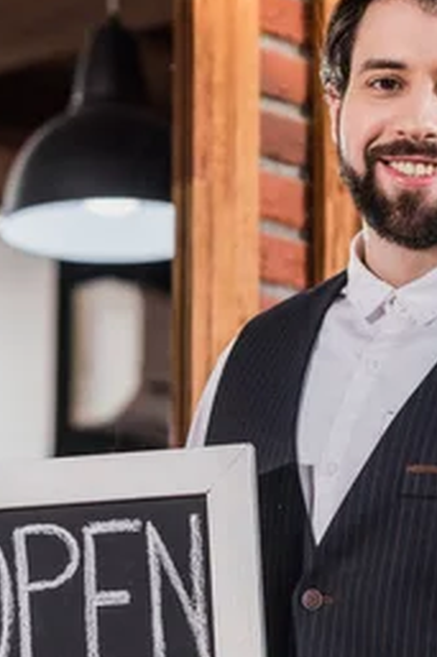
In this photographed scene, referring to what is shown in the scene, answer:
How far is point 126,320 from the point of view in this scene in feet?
10.3

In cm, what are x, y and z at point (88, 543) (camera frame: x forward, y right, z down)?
(204, -11, 18)

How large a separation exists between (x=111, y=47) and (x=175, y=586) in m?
1.32

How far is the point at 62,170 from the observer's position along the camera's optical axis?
322cm

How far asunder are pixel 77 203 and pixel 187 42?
0.25 metres

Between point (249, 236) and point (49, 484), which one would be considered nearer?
point (49, 484)

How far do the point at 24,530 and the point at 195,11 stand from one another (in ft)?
3.95

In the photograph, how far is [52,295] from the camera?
3242 millimetres

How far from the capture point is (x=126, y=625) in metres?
2.02

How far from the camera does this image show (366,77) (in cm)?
209

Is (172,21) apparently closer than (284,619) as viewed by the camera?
No

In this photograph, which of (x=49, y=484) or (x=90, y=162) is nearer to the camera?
(x=49, y=484)

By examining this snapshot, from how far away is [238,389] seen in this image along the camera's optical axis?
2162mm

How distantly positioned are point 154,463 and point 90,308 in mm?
1172

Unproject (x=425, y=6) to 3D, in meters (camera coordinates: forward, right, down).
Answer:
(2.07, 0.18, -0.27)

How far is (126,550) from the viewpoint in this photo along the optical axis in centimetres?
203

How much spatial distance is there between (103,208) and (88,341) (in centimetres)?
17

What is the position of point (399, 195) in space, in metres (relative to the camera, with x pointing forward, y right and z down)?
(2.06, 0.15, -0.11)

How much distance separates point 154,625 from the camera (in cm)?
201

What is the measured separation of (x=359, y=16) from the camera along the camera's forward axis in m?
2.14

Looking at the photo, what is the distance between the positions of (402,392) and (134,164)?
1199 mm
